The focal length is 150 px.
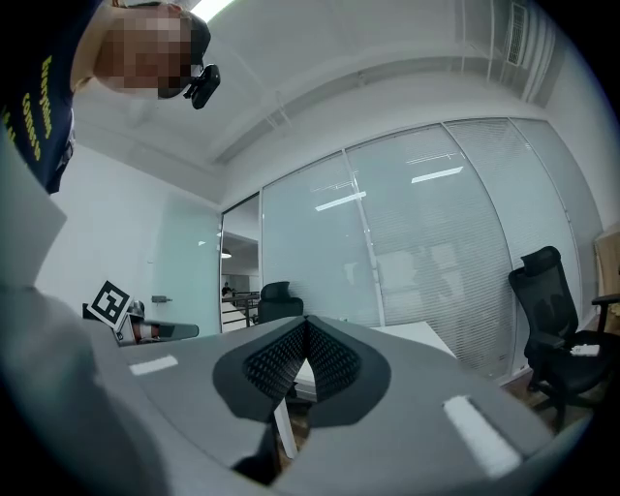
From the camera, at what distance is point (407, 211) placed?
97.5 cm

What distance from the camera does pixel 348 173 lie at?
127.3 centimetres

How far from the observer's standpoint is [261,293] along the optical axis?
129.8 centimetres

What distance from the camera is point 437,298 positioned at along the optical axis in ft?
2.514

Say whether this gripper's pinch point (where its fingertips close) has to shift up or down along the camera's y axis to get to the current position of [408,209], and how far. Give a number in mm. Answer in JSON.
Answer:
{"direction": "up", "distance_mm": 323}

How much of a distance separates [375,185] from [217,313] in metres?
2.473

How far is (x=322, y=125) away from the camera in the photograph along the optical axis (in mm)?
1589

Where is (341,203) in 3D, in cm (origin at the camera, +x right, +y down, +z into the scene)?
(28.7, -36.4, 125.0)

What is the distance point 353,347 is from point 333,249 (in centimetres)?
115.0

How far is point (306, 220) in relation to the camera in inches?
54.63

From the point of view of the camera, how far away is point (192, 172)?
6.734 ft

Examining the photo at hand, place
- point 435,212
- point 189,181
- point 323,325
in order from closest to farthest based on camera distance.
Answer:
1. point 323,325
2. point 435,212
3. point 189,181

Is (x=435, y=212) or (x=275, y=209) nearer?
(x=435, y=212)

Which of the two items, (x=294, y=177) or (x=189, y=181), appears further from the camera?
(x=189, y=181)

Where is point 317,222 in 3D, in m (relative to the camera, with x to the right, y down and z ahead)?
(0.075, -0.208, 1.325)

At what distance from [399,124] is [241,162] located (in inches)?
97.00

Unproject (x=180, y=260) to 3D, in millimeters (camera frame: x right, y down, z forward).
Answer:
(-1673, 197, 1537)

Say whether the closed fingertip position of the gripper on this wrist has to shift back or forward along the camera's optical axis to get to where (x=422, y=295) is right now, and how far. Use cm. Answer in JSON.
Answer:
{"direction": "forward", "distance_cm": 71.3}

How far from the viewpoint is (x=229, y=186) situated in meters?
2.287

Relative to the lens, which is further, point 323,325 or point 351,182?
point 351,182

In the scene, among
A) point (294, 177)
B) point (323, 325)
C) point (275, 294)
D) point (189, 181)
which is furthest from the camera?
point (189, 181)

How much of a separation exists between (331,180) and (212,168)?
2.555 metres

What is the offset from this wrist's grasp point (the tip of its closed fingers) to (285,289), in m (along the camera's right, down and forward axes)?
(-0.191, 0.315, 1.071)

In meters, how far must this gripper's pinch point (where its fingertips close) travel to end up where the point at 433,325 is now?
1.167

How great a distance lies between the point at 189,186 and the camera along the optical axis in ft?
6.502

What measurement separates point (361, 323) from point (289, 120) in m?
2.583

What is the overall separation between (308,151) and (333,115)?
67.2 centimetres
